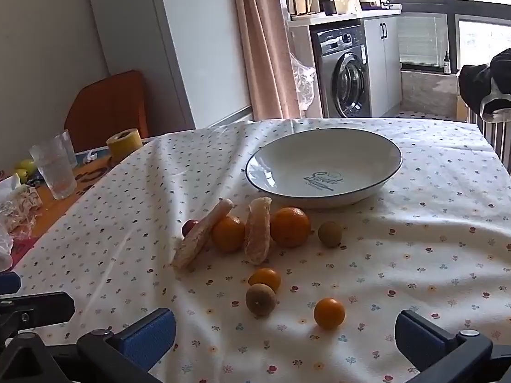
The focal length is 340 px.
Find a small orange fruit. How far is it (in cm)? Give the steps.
Position in the image: (265, 278)
Opposite edges: (252, 274), (280, 283)
Size in the image = sqrt((280 - 252)^2 + (283 - 274)^2) = 29 px
Real size ≈ 2.7 cm
Distance from the camera = focal length * real size / size in the image = 340 * 2.7 / 29 = 31.7 cm
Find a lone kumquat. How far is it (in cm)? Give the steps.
Position in the image: (329, 312)
Opposite edges: (314, 307), (343, 321)
Size in the image = sqrt((343 - 314)^2 + (321 - 307)^2) = 32 px
Real size ≈ 2.6 cm
Distance from the camera = focal length * real size / size in the image = 340 * 2.6 / 32 = 27.6 cm
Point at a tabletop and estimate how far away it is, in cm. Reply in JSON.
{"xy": [435, 247], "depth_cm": 32.5}
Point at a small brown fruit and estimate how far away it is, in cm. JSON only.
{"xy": [329, 233], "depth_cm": 34.7}
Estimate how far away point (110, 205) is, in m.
0.516
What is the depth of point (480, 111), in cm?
108.2
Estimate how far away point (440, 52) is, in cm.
239.7
